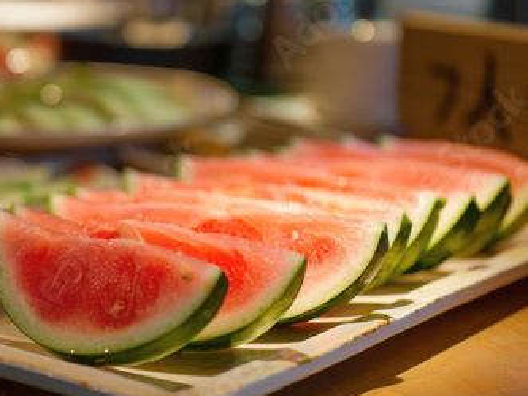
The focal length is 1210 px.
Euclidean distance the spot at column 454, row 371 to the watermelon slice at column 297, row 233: 10.3 centimeters.
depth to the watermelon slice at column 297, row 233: 61.9 centimeters.
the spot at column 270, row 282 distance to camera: 55.0 centimeters.
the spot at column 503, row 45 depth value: 83.3 centimeters.
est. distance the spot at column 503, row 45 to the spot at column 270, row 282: 37.5 centimeters.
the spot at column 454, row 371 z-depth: 58.3 centimeters.
